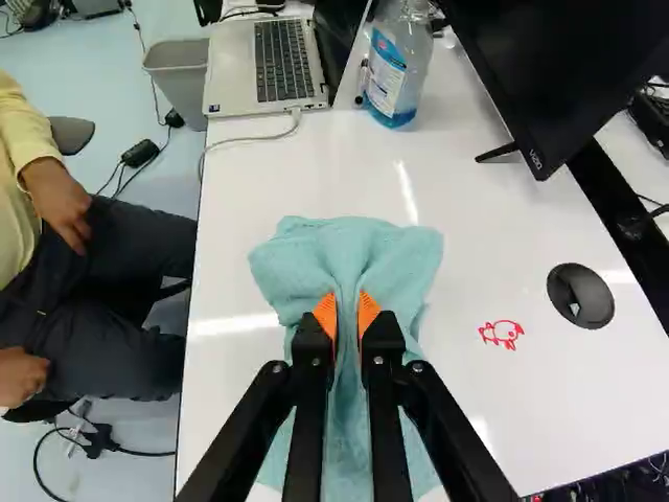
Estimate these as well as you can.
Which one's further back, the spray bottle at x=396, y=63 or the small red drawing at x=502, y=335?
[1] the spray bottle
[2] the small red drawing
Answer: 1
Taking the monitor at x=553, y=74 as the closer one, how much farther is the surface at x=84, y=26?
[1] 170 centimetres
[2] 254 centimetres
Answer: 1
So how much further back is the open laptop at x=280, y=61 than the round black disc at x=579, y=296, then?
[1] 8 centimetres
[2] 17 centimetres
Answer: 2
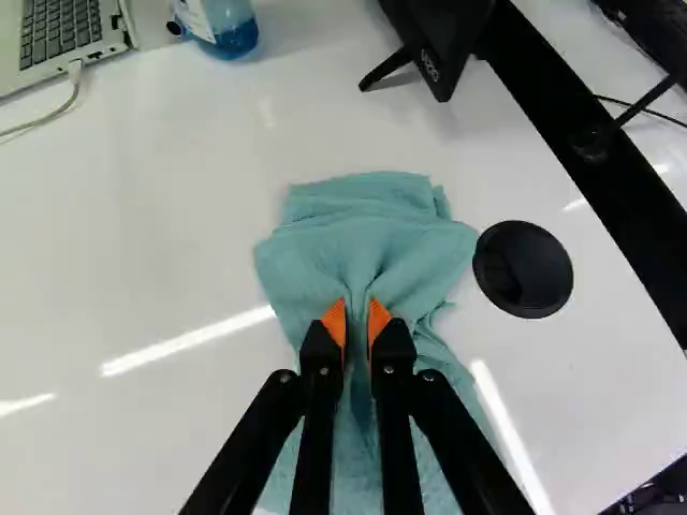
Which one's further back, the towel at x=306, y=264 or the surface at x=598, y=199?
[1] the towel at x=306, y=264
[2] the surface at x=598, y=199
Answer: 2
Taking the surface at x=271, y=450 as the closer one, how much farther is the surface at x=93, y=458?
[1] 12 centimetres
[2] 7 centimetres
Answer: 2
So how much further back is the surface at x=541, y=210 than the surface at x=232, y=373, then?
[1] 4 centimetres
[2] 2 centimetres
Answer: 1
